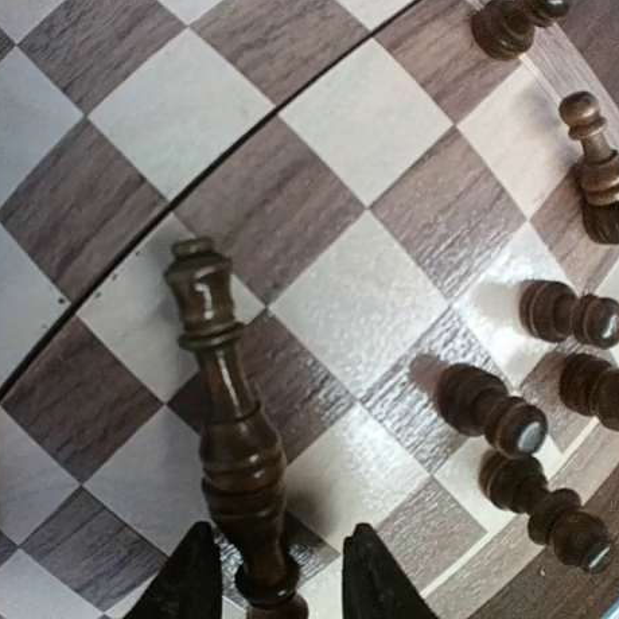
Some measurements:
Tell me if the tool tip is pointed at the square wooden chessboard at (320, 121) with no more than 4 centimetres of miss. no
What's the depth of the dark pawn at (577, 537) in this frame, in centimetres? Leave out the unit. 7
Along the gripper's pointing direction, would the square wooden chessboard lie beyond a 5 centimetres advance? no
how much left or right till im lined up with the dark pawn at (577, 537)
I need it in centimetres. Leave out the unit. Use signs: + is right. 6
